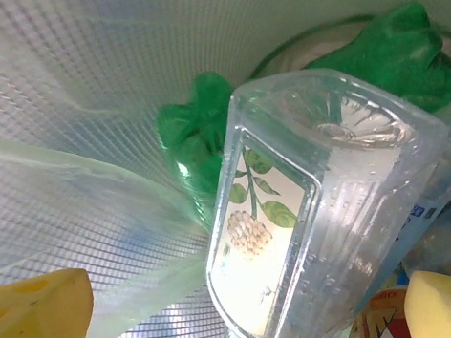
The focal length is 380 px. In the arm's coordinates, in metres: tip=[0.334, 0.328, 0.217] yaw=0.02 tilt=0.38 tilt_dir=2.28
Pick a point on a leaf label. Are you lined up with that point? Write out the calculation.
Leaf label: pixel (270, 239)
Where the gripper would land: (267, 249)
Offset right in the picture ~ 0.000 m
Offset up in the picture ~ 0.004 m
Picture right, in the arm's axes = (cos(yaw), sin(yaw)) = (cos(0.02), sin(0.02)) = (1.000, 0.020)
Picture up, in the arm's axes = (-sin(yaw), cos(yaw)) = (-0.020, 1.000)
Move = offset right * picture right + offset up * picture up = 0.000 * (1.000, 0.020) + 0.004 * (-0.020, 1.000) = (0.000, 0.004) m
New position = tip + move = (0.334, 0.328) + (0.000, 0.004) = (0.334, 0.332) m
Distance to move = sqrt(0.000**2 + 0.004**2) = 0.004 m
Lined up (within 0.02 m)? 0.004 < 0.02, so yes
